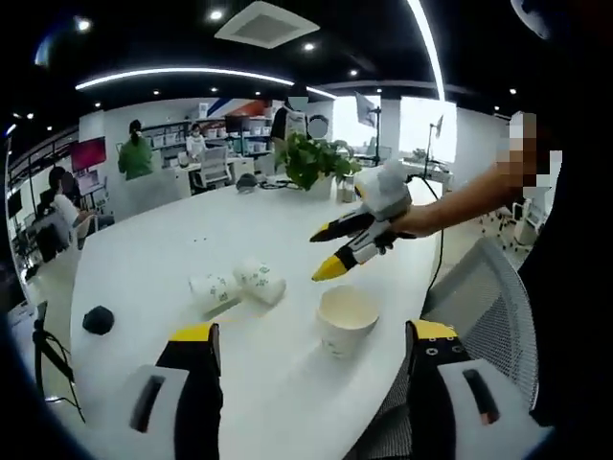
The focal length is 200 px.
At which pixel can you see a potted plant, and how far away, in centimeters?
(308, 158), 79.3 centimeters

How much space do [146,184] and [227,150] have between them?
7.562ft

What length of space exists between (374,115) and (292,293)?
2447mm

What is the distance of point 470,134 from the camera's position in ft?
11.903

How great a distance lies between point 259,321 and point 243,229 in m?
0.379

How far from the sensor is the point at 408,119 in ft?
15.066

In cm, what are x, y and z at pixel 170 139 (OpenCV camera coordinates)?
(-340.4, -217.0, 365.3)

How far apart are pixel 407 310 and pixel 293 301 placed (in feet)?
0.708

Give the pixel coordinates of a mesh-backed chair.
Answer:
(484,307)

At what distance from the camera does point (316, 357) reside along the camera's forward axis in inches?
9.88

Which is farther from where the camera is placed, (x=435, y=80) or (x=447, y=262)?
(x=435, y=80)

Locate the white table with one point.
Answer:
(172, 240)

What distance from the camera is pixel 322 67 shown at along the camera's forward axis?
3.655 metres

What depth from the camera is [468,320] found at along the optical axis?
0.767ft

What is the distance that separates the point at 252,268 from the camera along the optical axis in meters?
0.345

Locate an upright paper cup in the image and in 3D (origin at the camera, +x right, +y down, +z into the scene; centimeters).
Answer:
[347, 321], at (3.9, 10.0, 20.3)

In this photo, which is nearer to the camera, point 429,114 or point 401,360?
point 401,360

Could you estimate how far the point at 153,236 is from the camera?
22.34 inches

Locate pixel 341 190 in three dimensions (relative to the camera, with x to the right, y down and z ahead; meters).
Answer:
(0.141, -0.182, 0.923)

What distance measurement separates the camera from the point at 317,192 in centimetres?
93.4

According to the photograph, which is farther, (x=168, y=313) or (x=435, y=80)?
(x=435, y=80)
